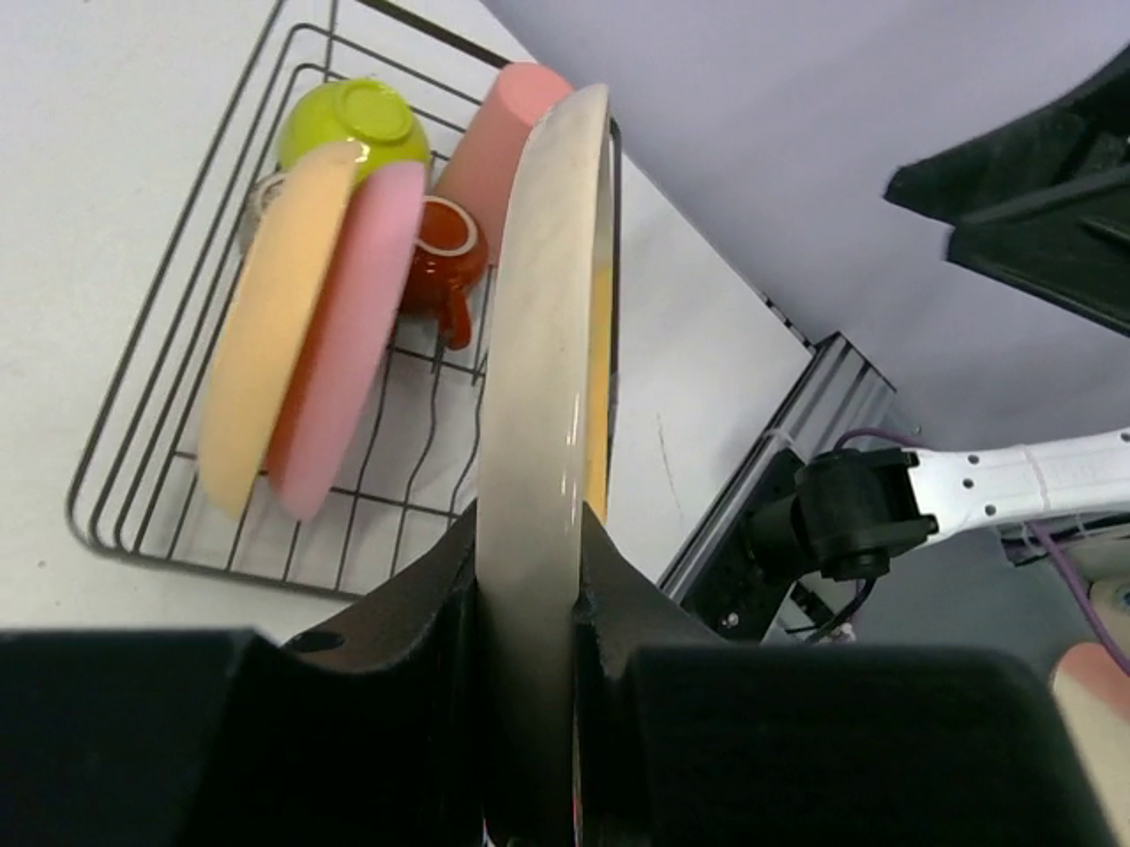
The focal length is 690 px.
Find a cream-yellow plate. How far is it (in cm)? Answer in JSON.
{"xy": [292, 247], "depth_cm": 27.1}
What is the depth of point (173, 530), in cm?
39.5
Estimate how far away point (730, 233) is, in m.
0.756
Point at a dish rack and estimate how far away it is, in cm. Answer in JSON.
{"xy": [406, 480], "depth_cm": 46.7}
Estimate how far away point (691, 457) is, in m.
0.596
